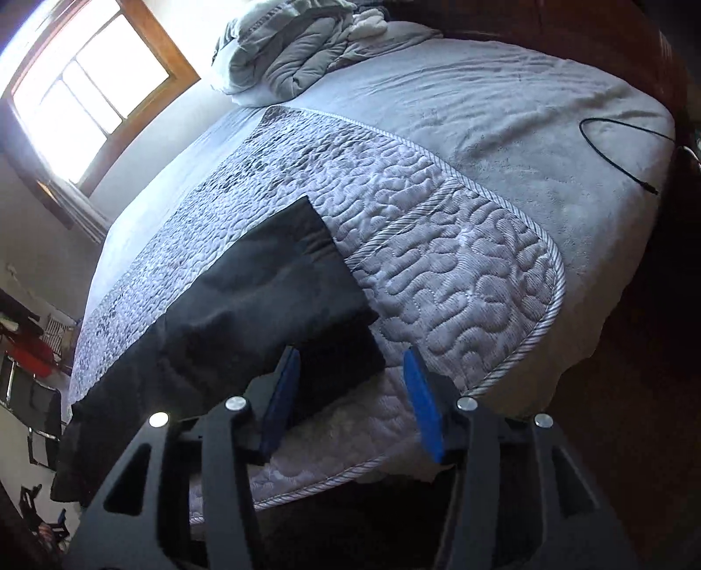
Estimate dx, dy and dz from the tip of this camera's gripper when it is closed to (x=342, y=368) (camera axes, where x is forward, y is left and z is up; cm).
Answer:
(6.4, 0.9, -2.2)

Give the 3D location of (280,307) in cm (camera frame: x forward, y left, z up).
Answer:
(22.1, 6.0, -1.5)

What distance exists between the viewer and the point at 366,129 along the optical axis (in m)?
0.382

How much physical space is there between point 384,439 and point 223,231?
1.255 feet

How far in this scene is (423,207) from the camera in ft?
0.864

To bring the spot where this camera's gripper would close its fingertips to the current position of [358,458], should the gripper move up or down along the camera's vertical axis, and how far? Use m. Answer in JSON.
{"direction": "down", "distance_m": 0.091}

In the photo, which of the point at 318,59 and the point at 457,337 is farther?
the point at 318,59

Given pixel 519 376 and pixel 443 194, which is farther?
pixel 443 194

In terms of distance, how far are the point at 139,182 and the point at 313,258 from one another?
88.82 inches

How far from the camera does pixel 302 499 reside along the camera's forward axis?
6.95 inches

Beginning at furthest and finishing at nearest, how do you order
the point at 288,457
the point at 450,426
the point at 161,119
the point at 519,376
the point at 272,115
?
the point at 161,119, the point at 272,115, the point at 288,457, the point at 519,376, the point at 450,426

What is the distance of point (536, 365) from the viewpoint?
16.9 centimetres

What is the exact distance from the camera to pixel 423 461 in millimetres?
171

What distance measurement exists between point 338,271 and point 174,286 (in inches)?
13.76

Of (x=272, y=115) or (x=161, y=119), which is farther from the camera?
(x=161, y=119)

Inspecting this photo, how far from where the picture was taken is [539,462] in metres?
0.047

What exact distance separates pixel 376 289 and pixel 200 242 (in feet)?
1.198

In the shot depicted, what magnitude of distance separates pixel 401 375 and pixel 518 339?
0.303 feet

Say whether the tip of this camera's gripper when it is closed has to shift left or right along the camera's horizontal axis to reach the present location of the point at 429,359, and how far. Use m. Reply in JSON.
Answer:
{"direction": "right", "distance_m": 0.053}

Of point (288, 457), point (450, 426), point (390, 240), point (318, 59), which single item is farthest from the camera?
point (318, 59)

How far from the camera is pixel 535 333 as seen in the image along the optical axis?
0.169 metres

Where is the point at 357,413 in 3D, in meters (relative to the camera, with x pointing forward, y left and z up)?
(0.188, -0.004, -0.094)

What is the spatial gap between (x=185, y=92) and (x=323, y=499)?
91.50 inches

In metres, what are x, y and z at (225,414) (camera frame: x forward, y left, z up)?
(0.068, 0.038, -0.038)

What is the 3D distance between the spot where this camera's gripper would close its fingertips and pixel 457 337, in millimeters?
91

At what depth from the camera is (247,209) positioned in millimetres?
399

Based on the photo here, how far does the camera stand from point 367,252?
26.1 centimetres
